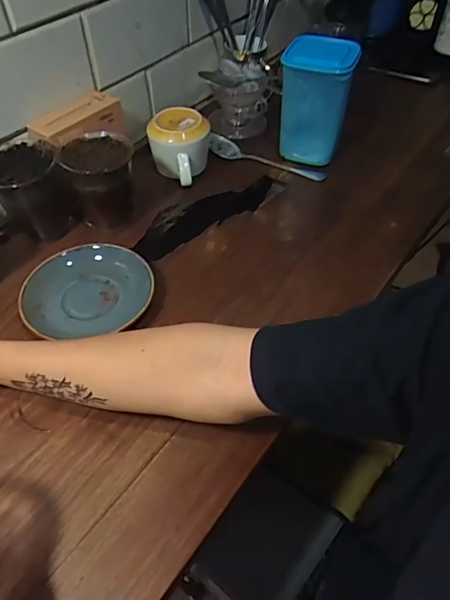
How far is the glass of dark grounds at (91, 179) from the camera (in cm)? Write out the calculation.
Opposite edges: (102, 131), (102, 227)
True span ≈ 12.2 cm
Span in pixels = 227 - 131 = 96 px
Focal length ≈ 480 px
Distance from the camera = focal length × true span / span in pixels = 480 × 12.2 / 96 = 61.0 cm
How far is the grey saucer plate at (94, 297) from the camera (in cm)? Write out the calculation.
Opposite edges: (17, 301), (154, 282)
True span ≈ 15.6 cm
Span in pixels = √((154 - 17)² + (301 - 282)²) = 138 px
Distance from the camera = focal length × true span / span in pixels = 480 × 15.6 / 138 = 54.3 cm
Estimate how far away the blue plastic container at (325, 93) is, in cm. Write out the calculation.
Opposite edges: (326, 36), (293, 161)
True span ≈ 19.0 cm
Span in pixels = √((326 - 293)² + (161 - 36)²) = 129 px
Distance from the camera = focal length × true span / span in pixels = 480 × 19.0 / 129 = 70.7 cm
